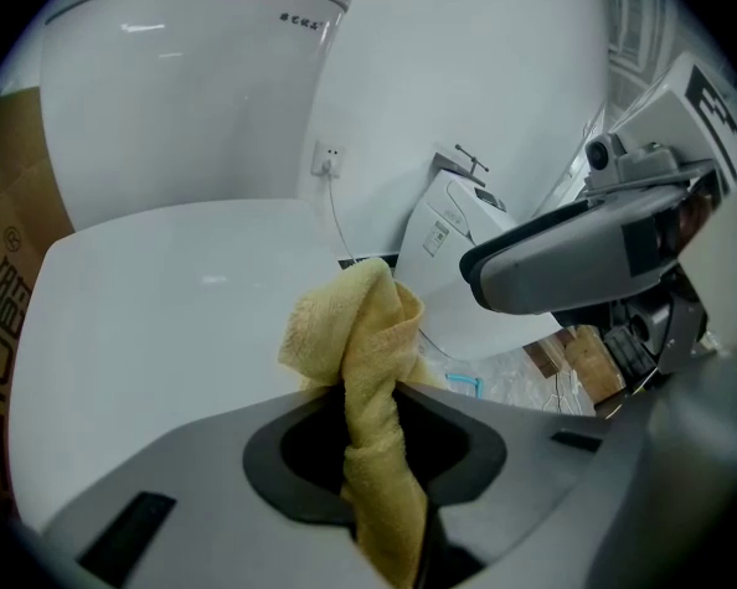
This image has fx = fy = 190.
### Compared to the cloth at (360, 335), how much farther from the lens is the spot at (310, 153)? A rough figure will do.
297 mm

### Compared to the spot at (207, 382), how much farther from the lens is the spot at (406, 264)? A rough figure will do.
648 mm

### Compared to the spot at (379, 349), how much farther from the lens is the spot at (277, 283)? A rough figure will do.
64 mm

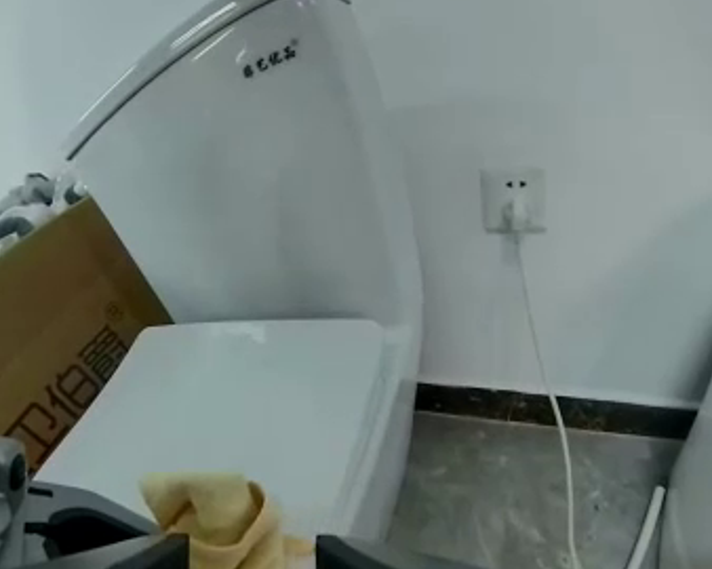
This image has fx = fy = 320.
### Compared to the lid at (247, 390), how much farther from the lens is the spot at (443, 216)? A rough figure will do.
232 mm

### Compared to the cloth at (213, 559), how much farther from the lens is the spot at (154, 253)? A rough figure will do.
280 mm

